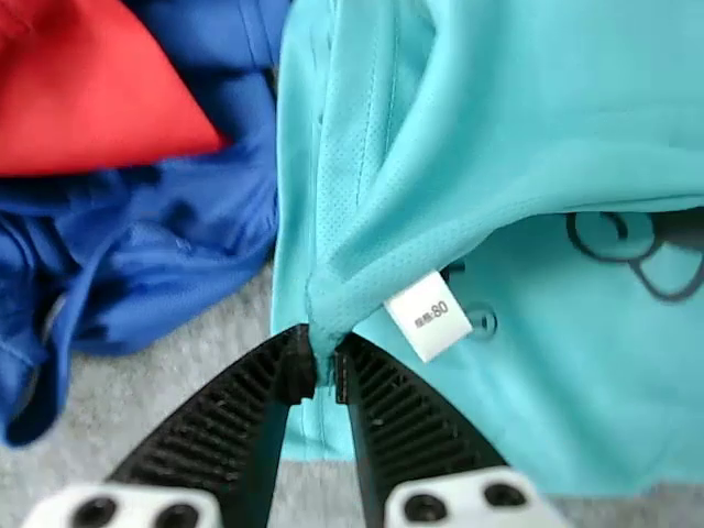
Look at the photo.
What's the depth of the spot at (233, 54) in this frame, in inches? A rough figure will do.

about 6 inches

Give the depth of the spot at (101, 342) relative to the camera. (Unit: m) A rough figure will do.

about 0.17 metres

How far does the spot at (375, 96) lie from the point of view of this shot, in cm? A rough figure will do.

about 13 centimetres

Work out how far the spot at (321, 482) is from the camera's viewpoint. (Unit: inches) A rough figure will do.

about 7 inches

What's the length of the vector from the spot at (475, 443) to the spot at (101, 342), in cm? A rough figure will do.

about 13 centimetres

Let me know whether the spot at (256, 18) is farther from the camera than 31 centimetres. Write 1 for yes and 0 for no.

0

